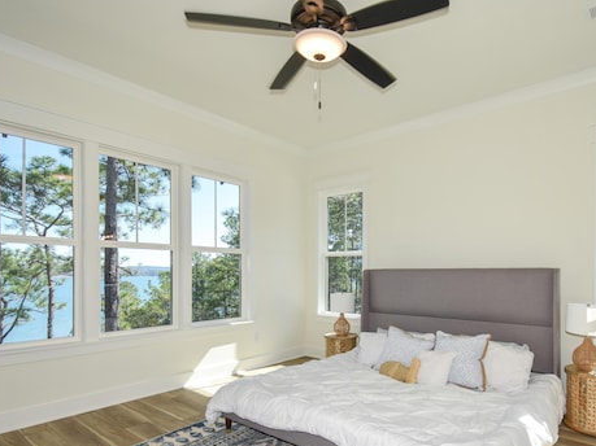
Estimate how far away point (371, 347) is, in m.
3.639
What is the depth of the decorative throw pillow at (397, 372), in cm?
310.0
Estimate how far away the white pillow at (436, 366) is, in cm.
300.0
